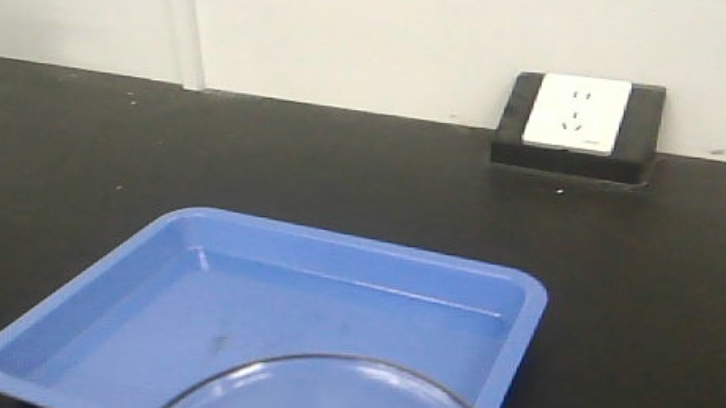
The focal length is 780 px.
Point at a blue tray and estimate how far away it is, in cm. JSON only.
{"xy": [210, 292], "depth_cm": 61.5}
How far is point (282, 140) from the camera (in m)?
0.875
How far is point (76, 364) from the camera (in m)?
0.547
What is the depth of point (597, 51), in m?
0.795
